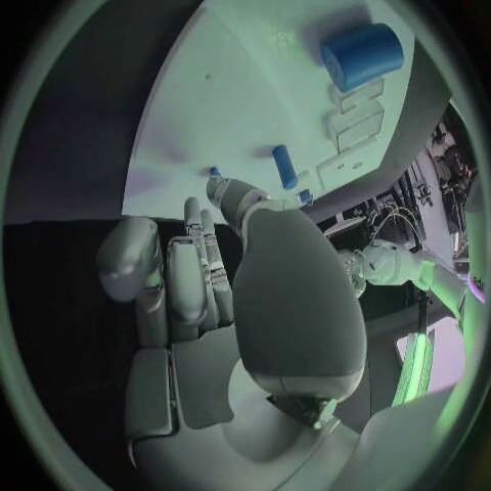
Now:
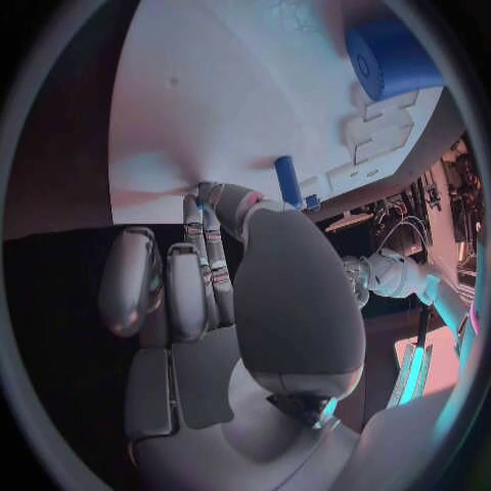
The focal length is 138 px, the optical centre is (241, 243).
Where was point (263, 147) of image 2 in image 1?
[261, 142]
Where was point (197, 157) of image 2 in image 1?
[207, 149]
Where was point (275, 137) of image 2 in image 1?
[271, 133]
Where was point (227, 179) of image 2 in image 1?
[232, 174]
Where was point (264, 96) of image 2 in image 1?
[262, 98]
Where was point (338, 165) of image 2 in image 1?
[325, 158]
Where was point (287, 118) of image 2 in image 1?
[280, 115]
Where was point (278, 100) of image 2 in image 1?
[273, 101]
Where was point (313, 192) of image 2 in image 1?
[306, 187]
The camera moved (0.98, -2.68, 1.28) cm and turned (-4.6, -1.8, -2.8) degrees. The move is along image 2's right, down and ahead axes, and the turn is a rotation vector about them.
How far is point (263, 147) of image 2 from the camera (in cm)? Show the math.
Match in image 1: (261, 142)
Lens distortion: too large to triangulate
Depth ≈ 10.7 cm
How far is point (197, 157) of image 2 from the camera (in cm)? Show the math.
Match in image 1: (207, 149)
Lens distortion: too large to triangulate
Depth ≈ 9.8 cm
